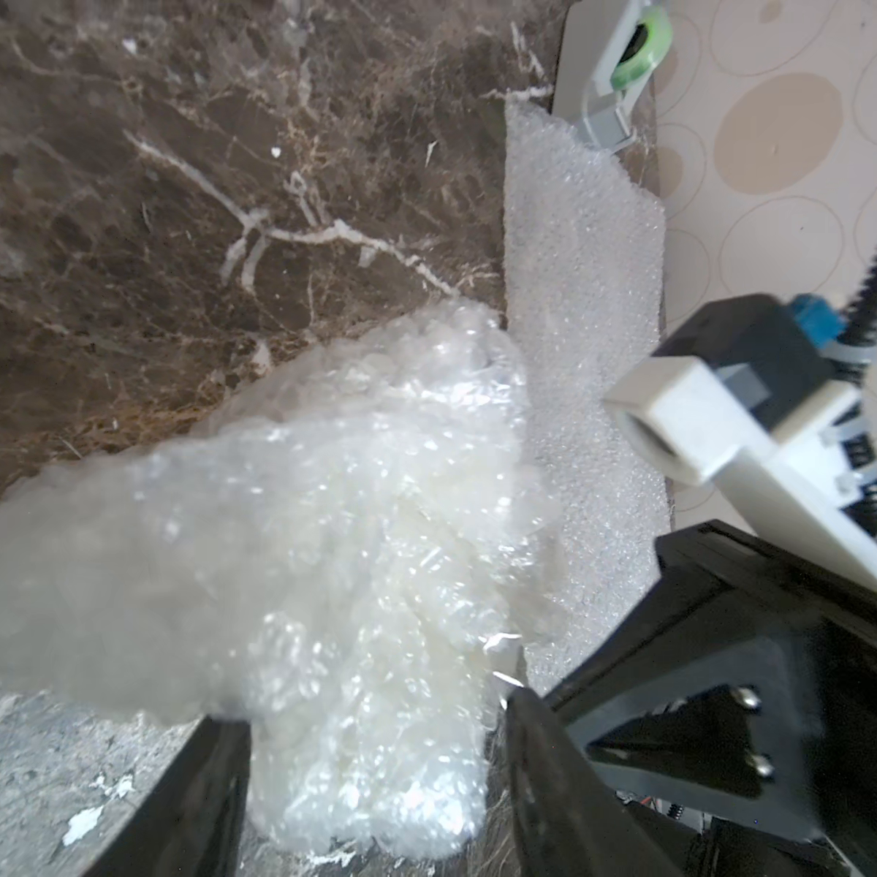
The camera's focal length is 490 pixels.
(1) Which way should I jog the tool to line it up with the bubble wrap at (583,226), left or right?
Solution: right
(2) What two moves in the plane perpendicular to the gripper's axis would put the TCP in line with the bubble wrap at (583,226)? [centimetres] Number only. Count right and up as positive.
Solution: (16.2, 5.4)
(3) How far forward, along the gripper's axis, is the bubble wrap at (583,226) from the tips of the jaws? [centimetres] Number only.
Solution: 34.3
